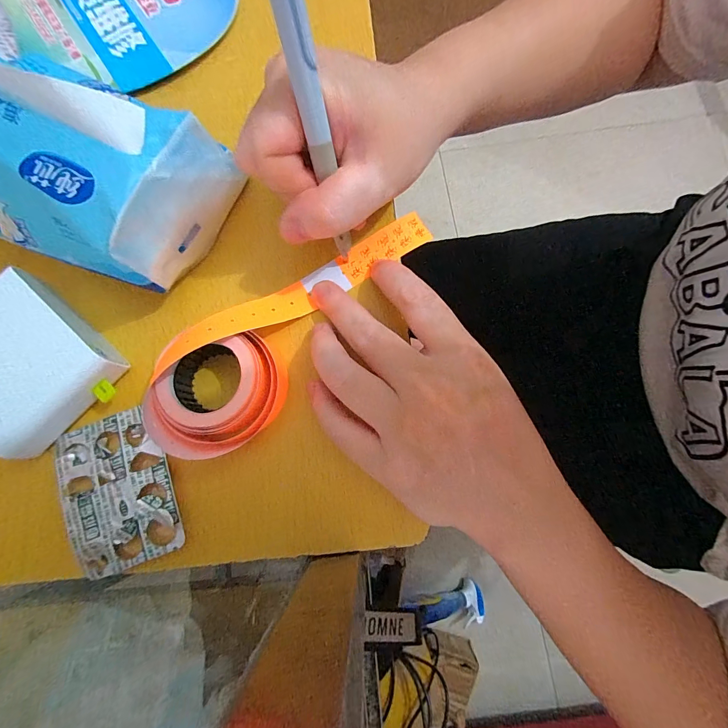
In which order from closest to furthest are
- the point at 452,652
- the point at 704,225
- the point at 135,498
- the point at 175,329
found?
the point at 135,498, the point at 175,329, the point at 704,225, the point at 452,652

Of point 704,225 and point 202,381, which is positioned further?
point 704,225

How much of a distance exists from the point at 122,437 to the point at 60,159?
0.133 metres

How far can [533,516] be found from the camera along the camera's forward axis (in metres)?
0.181

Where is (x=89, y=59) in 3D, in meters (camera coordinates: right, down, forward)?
(-0.184, -0.204, 0.245)

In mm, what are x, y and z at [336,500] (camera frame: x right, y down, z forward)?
(-14, 72, 193)

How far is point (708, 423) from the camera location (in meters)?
0.226

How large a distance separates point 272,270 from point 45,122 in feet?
0.368

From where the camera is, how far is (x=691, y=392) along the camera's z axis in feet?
0.800

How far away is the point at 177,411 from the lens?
0.182m

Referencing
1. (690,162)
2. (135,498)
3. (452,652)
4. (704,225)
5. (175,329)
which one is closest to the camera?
(135,498)

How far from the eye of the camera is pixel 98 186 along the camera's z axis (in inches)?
6.11

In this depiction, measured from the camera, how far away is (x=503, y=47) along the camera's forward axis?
0.675ft

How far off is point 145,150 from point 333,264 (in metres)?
0.103

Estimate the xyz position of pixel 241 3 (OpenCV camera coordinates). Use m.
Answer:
(-0.085, -0.248, 0.252)

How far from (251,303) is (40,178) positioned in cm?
10.0

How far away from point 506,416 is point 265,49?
286 mm

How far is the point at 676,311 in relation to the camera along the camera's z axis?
0.884 ft

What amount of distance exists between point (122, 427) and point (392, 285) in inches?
6.45

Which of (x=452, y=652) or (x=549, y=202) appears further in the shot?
(x=549, y=202)

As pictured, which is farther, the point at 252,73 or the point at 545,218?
the point at 545,218

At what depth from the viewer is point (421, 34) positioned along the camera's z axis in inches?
37.14

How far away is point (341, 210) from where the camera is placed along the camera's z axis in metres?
0.169
